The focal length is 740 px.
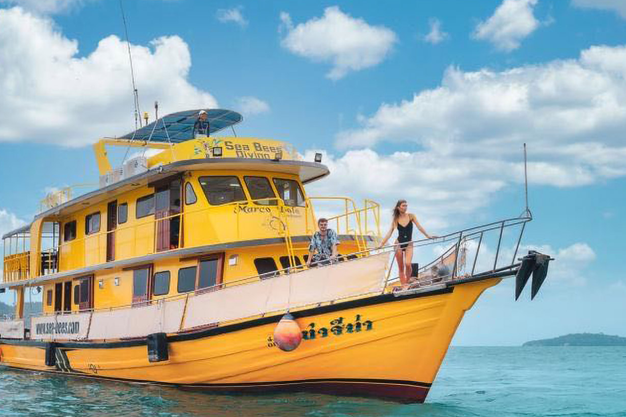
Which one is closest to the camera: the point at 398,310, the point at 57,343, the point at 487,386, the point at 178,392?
the point at 398,310

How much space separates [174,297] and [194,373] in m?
1.68

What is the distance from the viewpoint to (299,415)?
465 inches

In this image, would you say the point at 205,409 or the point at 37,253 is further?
the point at 37,253

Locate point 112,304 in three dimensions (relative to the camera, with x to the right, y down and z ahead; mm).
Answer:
(-4947, 2370, 18025)

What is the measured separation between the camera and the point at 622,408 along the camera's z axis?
16046mm

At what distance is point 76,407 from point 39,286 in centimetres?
966

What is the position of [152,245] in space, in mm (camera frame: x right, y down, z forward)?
(-3648, 852, 16605)

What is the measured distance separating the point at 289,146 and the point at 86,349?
6.89m

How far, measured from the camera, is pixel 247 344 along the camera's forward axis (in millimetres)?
13323

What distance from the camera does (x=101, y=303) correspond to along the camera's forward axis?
18.6 m

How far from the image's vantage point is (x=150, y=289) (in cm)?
1658

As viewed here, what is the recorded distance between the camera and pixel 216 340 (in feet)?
45.2

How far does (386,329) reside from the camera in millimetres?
12113

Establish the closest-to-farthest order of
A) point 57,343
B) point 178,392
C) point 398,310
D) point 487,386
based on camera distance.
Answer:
point 398,310 → point 178,392 → point 57,343 → point 487,386

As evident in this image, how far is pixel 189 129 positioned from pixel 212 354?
7.90 m

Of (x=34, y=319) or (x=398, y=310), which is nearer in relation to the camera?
(x=398, y=310)

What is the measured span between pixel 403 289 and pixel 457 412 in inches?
114

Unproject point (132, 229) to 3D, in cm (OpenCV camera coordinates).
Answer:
(-430, 49, 1740)

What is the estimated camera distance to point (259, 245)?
14353mm

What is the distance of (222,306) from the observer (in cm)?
1390

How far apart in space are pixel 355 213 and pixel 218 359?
391cm
